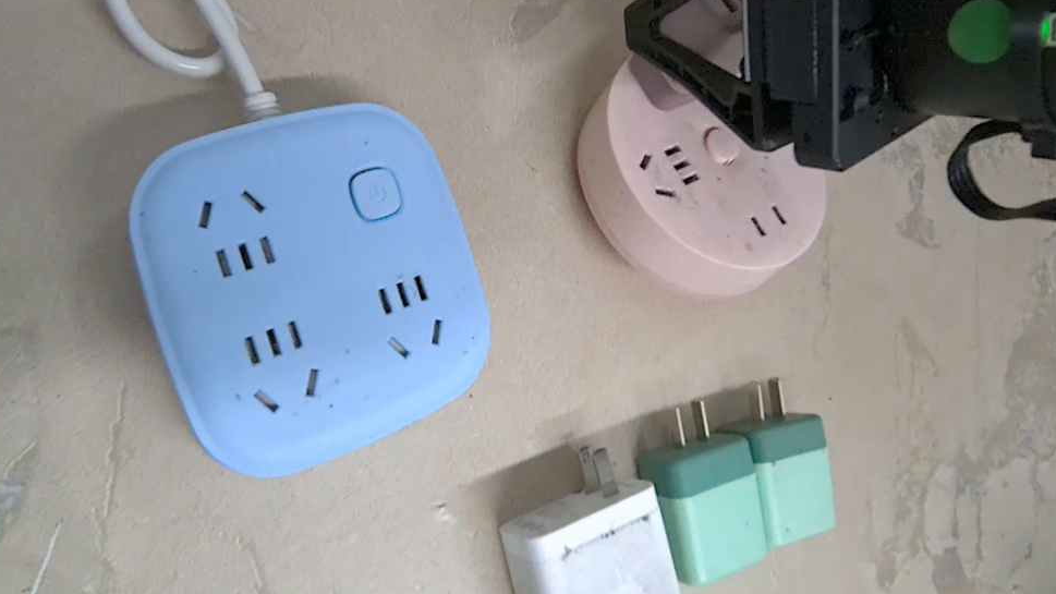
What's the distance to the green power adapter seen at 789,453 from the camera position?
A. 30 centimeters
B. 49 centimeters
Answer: A.
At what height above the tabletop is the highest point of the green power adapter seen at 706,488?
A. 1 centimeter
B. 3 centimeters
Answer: B.
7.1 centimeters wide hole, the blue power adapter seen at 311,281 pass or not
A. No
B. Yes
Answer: A.
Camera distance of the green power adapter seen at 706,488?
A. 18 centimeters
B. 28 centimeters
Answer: B.
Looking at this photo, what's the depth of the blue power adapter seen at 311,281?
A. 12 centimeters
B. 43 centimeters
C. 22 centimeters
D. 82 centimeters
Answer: C.
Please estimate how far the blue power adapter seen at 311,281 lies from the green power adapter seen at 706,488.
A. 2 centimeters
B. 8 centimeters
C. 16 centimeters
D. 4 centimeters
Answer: C.
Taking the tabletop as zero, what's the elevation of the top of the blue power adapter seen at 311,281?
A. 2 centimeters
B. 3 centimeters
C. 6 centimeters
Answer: B.
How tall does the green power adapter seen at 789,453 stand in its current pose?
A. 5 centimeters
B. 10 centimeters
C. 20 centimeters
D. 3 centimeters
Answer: D.
